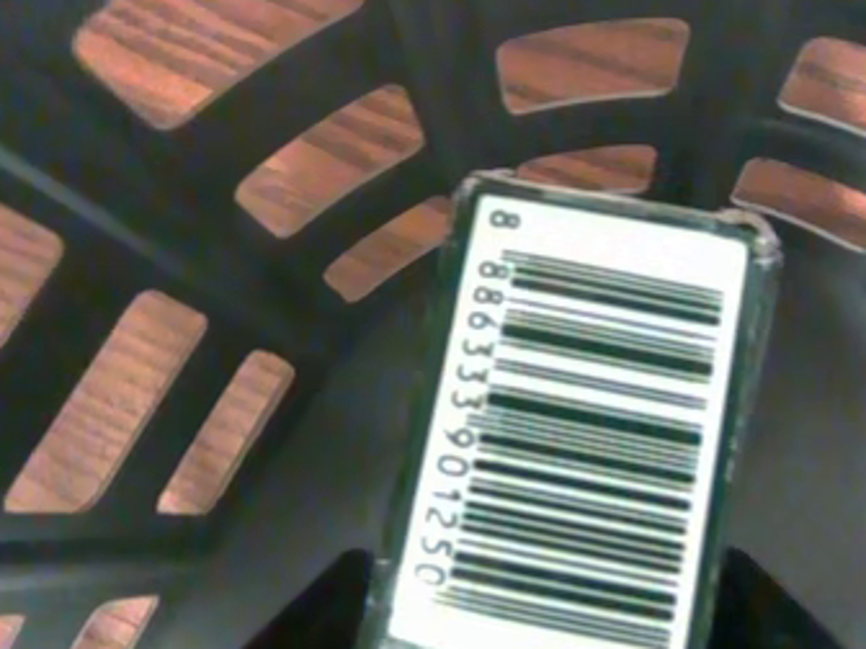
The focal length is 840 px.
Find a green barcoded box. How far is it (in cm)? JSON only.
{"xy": [581, 457], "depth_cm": 5.9}
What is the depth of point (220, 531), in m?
0.103
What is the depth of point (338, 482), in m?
0.110
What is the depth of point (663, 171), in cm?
10.1
